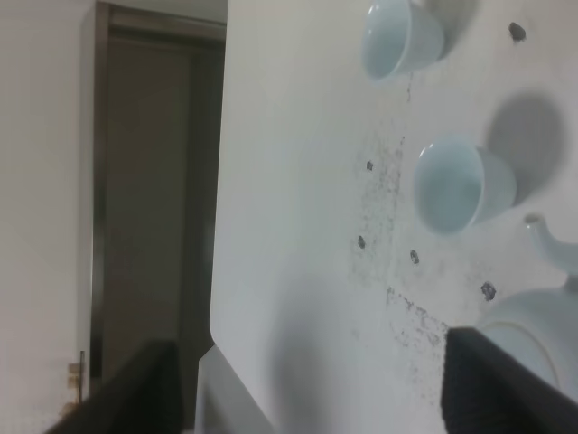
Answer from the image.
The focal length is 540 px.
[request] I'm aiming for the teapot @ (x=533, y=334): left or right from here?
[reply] right
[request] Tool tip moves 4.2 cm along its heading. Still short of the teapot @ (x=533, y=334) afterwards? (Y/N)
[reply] Y
